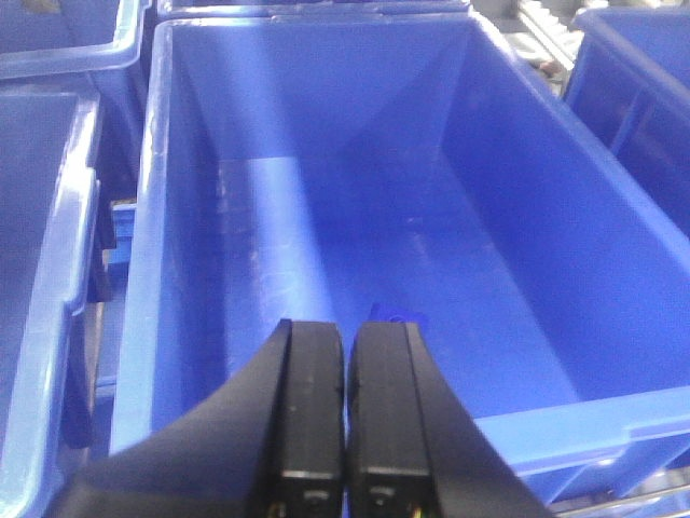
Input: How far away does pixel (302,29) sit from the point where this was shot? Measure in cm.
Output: Pixel (302,29) sits about 56.3 cm away.
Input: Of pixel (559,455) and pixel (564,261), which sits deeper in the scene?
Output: Pixel (564,261) is further.
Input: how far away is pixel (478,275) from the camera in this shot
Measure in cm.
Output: The depth is 53.8 cm.
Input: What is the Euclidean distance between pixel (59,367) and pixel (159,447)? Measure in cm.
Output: Roughly 23.2 cm in a straight line.
